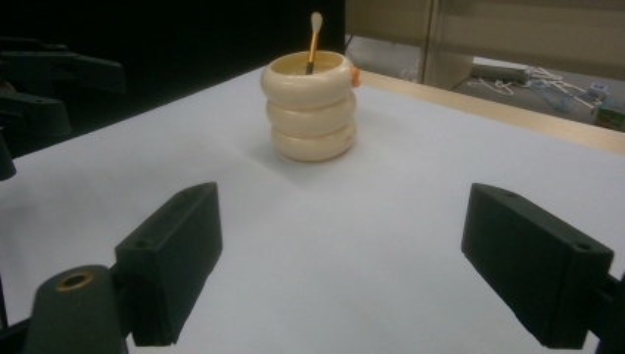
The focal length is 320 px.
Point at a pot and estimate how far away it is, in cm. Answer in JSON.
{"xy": [311, 106], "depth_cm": 31.9}
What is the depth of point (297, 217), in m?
0.299
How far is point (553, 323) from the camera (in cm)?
6.9
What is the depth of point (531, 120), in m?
0.429
